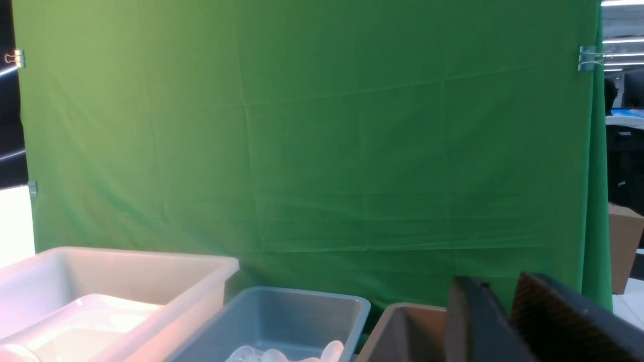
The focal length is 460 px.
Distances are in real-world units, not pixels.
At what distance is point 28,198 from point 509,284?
0.956 m

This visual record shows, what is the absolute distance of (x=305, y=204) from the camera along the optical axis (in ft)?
2.489

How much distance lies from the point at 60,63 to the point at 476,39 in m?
0.754

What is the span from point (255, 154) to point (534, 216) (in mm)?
447

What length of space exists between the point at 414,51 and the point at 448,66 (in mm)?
54

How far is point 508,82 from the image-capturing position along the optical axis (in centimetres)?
65.1

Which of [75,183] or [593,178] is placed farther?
[75,183]

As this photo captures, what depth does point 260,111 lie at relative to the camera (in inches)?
29.72

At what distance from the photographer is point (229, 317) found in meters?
0.714

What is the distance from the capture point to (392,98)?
2.278 feet

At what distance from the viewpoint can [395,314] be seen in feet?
2.356

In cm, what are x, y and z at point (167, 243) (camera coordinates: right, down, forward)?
(-30.1, 9.9, 84.0)

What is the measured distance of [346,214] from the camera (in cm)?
74.3

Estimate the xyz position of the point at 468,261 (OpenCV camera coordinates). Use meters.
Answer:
(0.211, 0.112, 0.707)

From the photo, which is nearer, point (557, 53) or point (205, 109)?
point (557, 53)

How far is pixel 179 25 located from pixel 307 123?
0.913 feet

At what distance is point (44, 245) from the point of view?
0.939 meters

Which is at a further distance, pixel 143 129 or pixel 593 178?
pixel 143 129

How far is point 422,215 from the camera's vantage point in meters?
0.713

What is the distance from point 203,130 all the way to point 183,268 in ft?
0.797

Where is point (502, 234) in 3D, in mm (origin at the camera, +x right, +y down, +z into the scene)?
(257, 68, 688)
